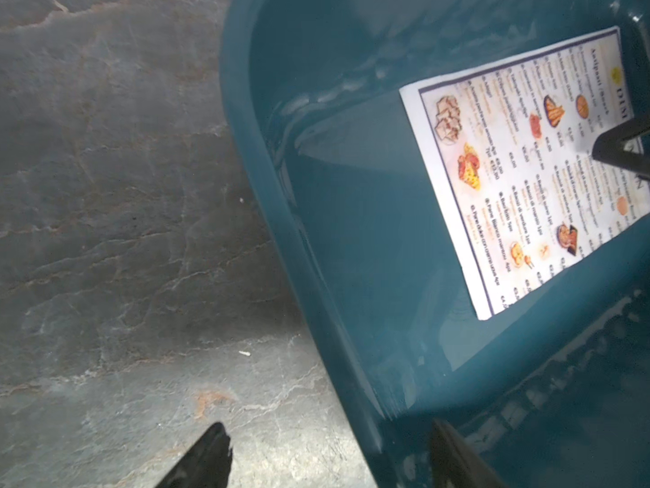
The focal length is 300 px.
Euclidean distance to the DIM SUM INN menu at (x=508, y=121) from fingertips (inches): 8.1
